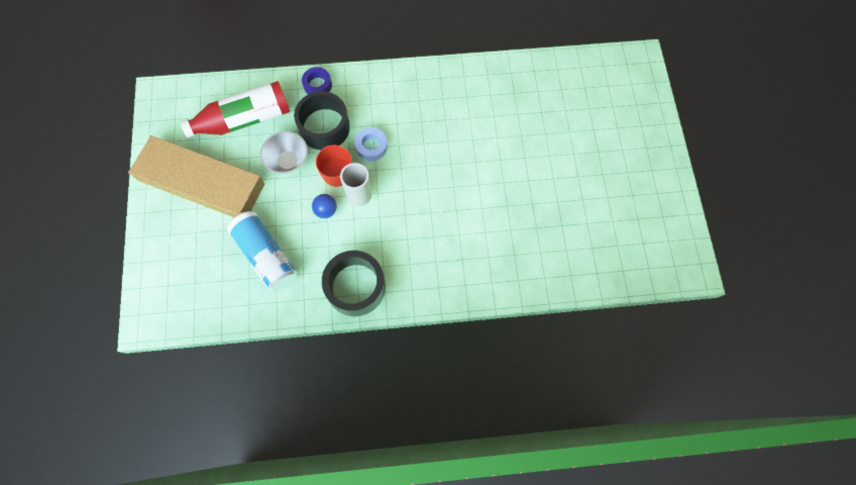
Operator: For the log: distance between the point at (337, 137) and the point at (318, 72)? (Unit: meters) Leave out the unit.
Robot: 0.147
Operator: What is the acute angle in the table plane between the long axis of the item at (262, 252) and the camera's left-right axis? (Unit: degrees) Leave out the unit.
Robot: 53
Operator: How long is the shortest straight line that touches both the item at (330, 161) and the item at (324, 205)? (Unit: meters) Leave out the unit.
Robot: 0.023
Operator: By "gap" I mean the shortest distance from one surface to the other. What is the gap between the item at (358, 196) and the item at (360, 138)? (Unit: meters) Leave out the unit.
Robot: 0.046
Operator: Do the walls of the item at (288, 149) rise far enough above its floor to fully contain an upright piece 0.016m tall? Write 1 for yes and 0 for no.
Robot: 1
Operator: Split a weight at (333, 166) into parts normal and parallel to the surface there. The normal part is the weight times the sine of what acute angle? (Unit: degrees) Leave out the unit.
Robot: 89
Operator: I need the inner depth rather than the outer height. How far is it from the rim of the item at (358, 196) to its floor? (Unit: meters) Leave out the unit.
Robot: 0.074
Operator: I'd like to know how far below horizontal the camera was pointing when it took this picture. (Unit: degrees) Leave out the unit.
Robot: 72
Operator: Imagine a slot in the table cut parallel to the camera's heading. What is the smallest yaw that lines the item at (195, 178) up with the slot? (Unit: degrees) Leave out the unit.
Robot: 71
